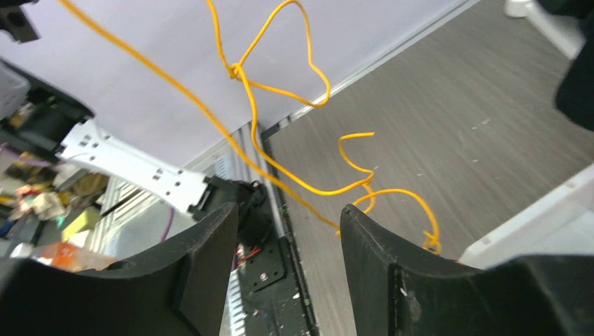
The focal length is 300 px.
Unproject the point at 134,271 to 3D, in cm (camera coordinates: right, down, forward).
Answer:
(-3.3, 2.1, 6.3)

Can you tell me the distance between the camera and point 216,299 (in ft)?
0.353

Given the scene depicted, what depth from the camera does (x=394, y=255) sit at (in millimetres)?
81

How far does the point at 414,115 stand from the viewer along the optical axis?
0.497 m

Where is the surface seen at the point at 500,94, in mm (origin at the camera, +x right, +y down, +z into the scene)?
(301, -113, 436)

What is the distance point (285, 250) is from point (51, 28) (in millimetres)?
551

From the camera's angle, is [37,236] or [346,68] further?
[37,236]

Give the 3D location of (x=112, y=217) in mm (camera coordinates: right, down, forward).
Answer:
(-523, 132, 869)

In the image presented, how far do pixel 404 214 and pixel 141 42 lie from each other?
55.4 centimetres

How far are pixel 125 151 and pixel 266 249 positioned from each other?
10.22 inches

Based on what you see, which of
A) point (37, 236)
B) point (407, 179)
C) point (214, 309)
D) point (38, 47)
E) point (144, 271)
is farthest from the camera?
point (37, 236)

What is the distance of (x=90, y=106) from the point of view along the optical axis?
2.060 feet

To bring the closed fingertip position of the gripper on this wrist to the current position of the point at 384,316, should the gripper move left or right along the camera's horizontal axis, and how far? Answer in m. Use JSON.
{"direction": "right", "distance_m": 0.027}

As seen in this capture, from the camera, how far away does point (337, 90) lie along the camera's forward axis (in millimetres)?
641

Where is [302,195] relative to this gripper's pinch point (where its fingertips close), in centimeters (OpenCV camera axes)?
(1.9, 2.4, 38.9)

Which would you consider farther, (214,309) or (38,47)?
(38,47)

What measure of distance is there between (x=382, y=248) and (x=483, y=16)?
61.6 centimetres

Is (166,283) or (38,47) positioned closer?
(166,283)

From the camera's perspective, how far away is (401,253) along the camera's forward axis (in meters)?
0.083

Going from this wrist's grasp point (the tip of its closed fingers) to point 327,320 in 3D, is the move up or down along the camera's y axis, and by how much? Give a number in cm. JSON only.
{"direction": "down", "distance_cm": 18.0}

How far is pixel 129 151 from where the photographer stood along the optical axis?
0.417m

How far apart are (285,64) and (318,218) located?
359 mm

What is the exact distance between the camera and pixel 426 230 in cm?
39.3

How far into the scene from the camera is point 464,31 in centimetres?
53.3

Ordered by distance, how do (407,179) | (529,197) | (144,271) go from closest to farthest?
(144,271) < (529,197) < (407,179)

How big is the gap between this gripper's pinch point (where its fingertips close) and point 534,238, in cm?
30.4

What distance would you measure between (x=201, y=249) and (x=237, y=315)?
44.0 cm
